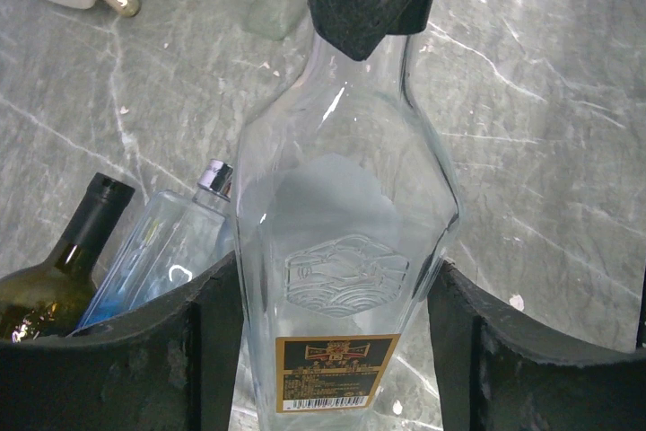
As seen in the photo, from the dark green wine bottle @ <33, 304> the gripper is off to the right.
To place the square labelled bottle @ <165, 255> at the dark green wine bottle @ <33, 304>, the robot would have to move it horizontally to the left in the image.
